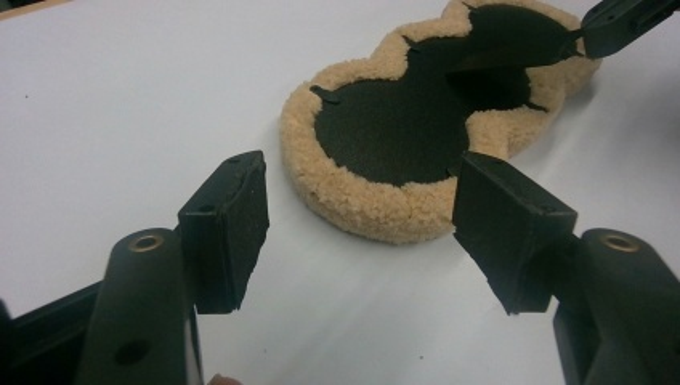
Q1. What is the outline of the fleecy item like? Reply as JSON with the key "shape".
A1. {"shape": "elongated with rounded, wavy lobes"}

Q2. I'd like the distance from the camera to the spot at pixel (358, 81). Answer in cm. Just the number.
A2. 22.4

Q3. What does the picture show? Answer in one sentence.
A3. It shows a gripper's open black jaws in front of a beige, fleecy-edged item with a dark center on a white surface.

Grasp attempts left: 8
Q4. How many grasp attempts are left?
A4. There are 8 grasp attempts left.

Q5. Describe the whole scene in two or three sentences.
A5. A fuzzy beige item with a dark, flat middle lies on a white surface. The two black jaws of a gripper are open in the foreground, and another dark tool reaches in from the upper right to the far end of the item.

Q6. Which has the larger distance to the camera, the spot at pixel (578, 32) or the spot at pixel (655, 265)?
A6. spot at pixel (578, 32)

